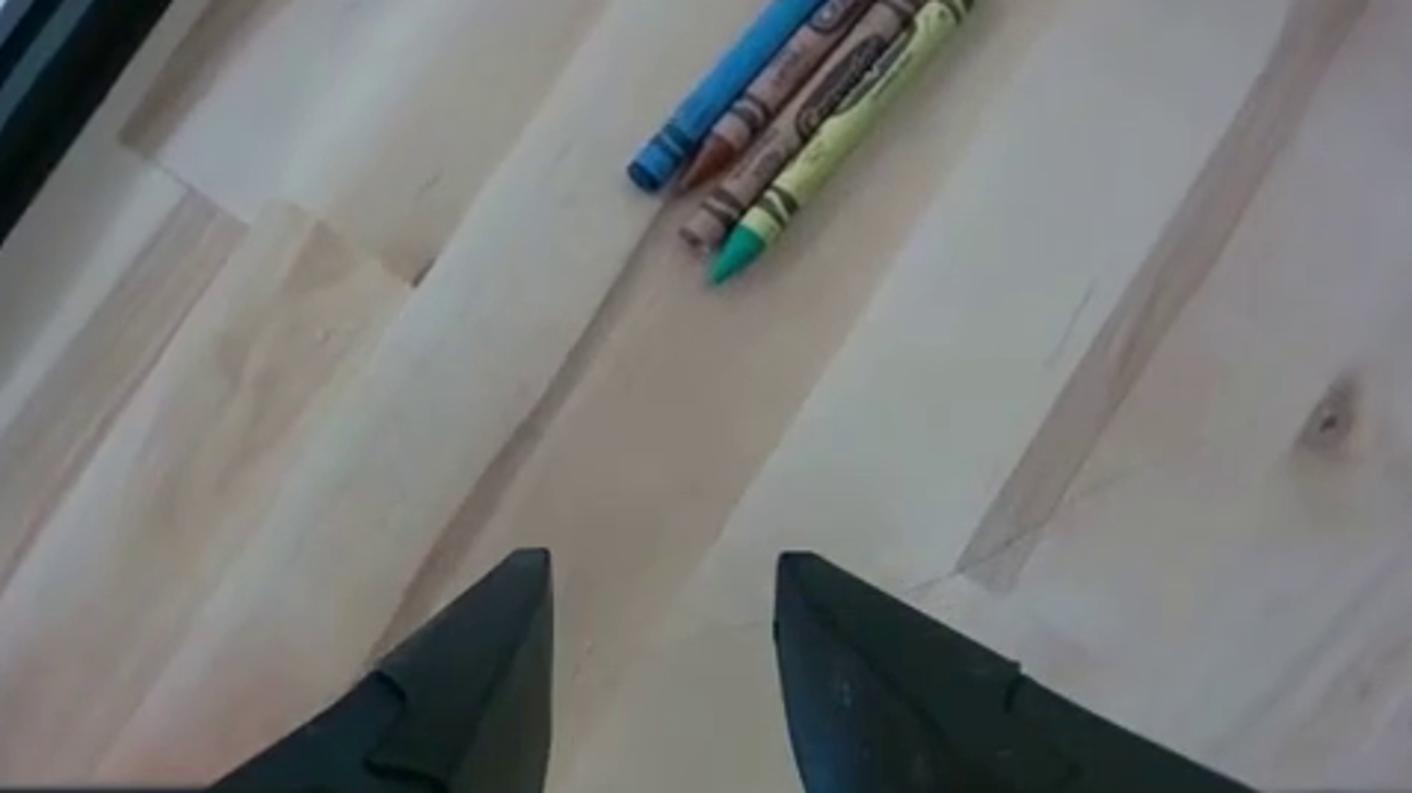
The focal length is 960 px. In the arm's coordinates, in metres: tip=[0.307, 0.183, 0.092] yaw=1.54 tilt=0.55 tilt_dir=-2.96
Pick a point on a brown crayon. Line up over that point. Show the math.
Brown crayon: at (871, 42)
Spot straight below the gripper: (687, 600)
Gap right in the picture ≈ 0.042 m
Gap up in the picture ≈ 0.120 m
Picture right, in the arm's axes = (cos(yaw), sin(yaw)) = (cos(1.54), sin(1.54)) = (0.031, 1.000)
Picture up, in the arm's axes = (-sin(yaw), cos(yaw)) = (-1.000, 0.031)
Move = gap right × picture right + gap up × picture up = 0.042 × (0.031, 1.000) + 0.120 × (-1.000, 0.031) = (-0.119, 0.046) m
New position = tip + move = (0.307, 0.183) + (-0.119, 0.046) = (0.188, 0.229) m
Length of the move = √((-0.119)² + 0.046²) = 0.128 m
Lined up before moving (within 0.02 m)? 0.128 ≥ 0.02, so no
